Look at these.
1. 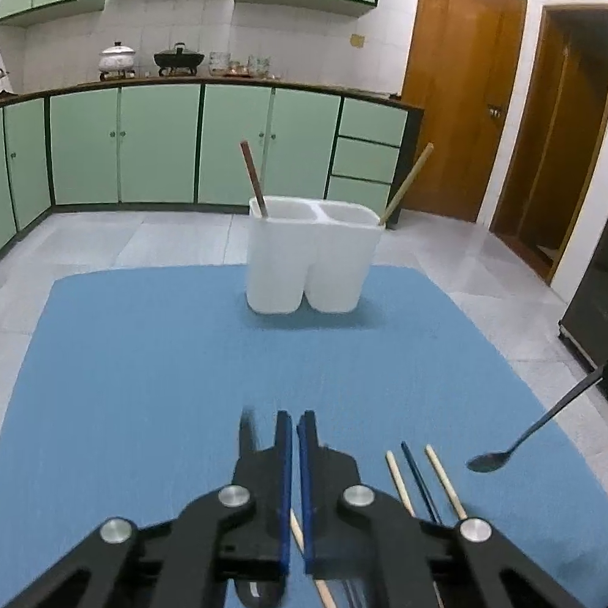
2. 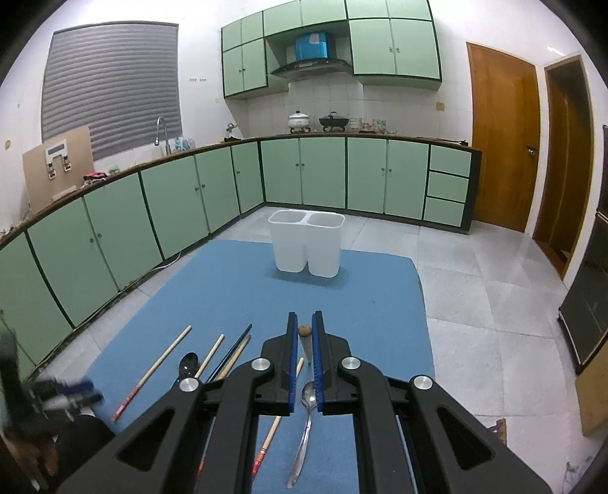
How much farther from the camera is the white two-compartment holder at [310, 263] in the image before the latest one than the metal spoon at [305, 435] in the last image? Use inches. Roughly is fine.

8 inches.

